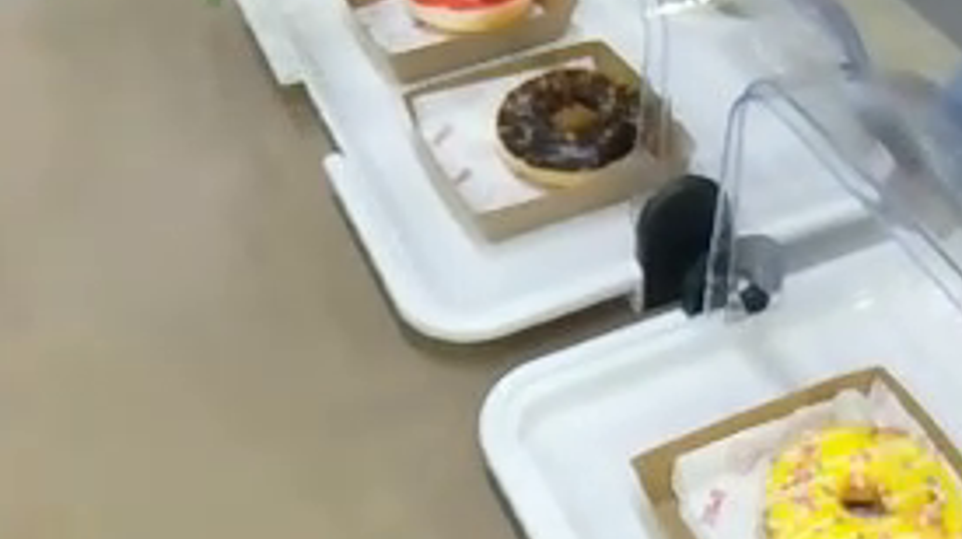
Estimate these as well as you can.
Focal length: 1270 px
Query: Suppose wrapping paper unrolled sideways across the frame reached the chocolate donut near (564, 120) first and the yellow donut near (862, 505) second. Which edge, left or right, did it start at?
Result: left
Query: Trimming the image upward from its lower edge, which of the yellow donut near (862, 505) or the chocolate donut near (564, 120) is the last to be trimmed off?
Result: the chocolate donut
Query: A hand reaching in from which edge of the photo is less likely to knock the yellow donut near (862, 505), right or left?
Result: left
